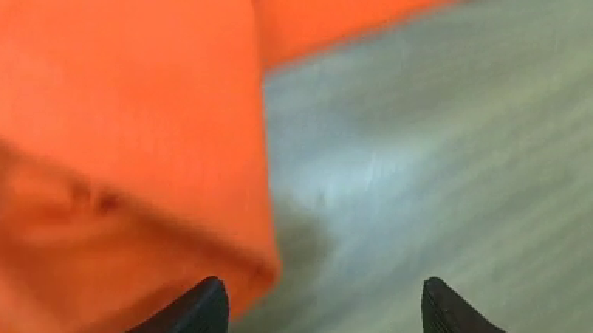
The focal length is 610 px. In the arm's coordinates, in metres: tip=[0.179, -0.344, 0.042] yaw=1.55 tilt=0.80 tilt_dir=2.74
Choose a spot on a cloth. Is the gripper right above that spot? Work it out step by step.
Cloth: pixel (89, 0)
Spot straight below the gripper: (284, 256)
Error right in the picture ≈ -0.050 m
Error up in the picture ≈ 0.070 m
Picture right, in the arm's axes = (cos(yaw), sin(yaw)) = (cos(1.55), sin(1.55)) = (0.021, 1.000)
Picture up, in the arm's axes = (-sin(yaw), cos(yaw)) = (-1.000, 0.021)
Move = error right × picture right + error up × picture up = -0.050 × (0.021, 1.000) + 0.070 × (-1.000, 0.021) = (-0.071, -0.049) m
Goal = tip + move = (0.179, -0.344) + (-0.071, -0.049) = (0.108, -0.393) m
Distance to move = √((-0.071)² + (-0.049)²) = 0.086 m
Lined up (within 0.02 m)? 0.086 ≥ 0.02, so no
